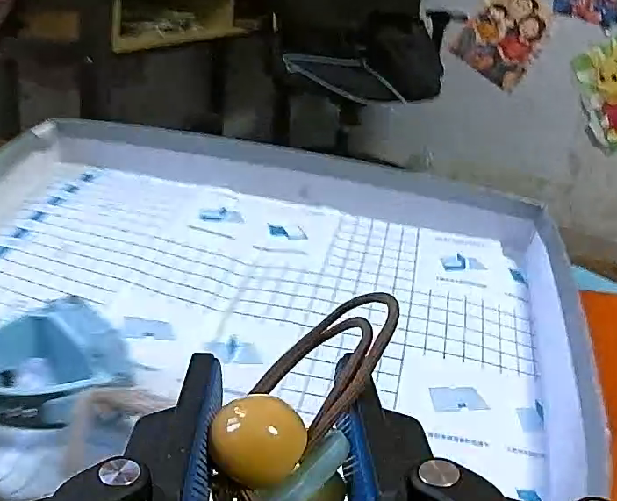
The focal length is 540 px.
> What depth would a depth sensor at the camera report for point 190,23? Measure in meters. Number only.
1.21
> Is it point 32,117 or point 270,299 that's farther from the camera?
point 32,117
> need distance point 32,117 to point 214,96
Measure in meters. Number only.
1.05
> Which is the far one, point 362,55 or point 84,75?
point 362,55
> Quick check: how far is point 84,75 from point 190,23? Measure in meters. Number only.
0.37
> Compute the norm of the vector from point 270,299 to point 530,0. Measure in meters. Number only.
1.78
